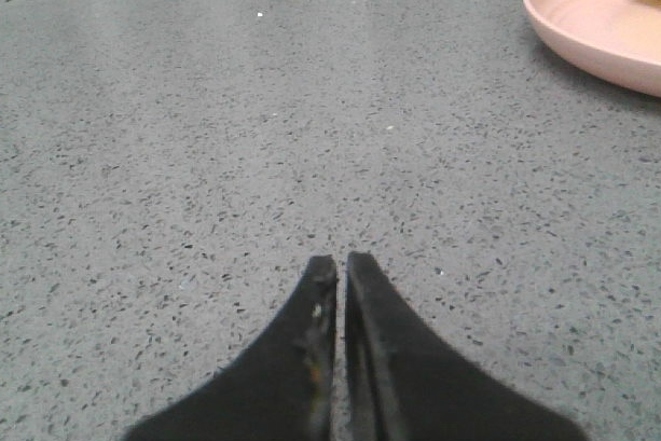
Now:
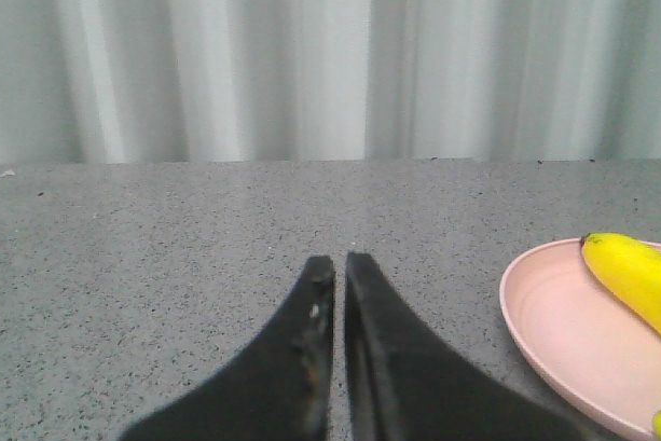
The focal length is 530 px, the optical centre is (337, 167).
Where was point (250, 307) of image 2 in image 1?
[240, 58]
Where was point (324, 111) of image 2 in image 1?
out of view
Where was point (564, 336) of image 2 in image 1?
[599, 41]
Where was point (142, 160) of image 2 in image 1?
out of view
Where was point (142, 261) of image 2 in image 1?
[119, 35]
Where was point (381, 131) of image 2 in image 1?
out of view
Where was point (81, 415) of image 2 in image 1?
[57, 146]
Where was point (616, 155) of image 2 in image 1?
out of view
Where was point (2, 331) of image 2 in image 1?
out of view
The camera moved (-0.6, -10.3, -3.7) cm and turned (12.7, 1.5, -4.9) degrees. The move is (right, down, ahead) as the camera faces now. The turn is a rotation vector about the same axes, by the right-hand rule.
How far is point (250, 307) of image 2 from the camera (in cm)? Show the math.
Same point in image 1: (240, 58)
Lens distortion: small
Corrected for the turn = (240, 58) rotated by (-12.7, -1.5, 4.9) degrees = (232, 168)
Shift in y = 168 - 307 = -139 px
Pixels from centre = 168 - 167 = 1 px
Depth = (focal length × move down - pixels from centre × move ahead) / shift = (530 × (-10.3) - 1 × (-3.7)) / (-139) = (-5459 - (-3.7)) / (-139) = -5455.3 / (-139) = 39.2 cm
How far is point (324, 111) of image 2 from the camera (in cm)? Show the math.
Same point in image 1: out of view, so can't triangulate
Depth ≈ 64.8 cm
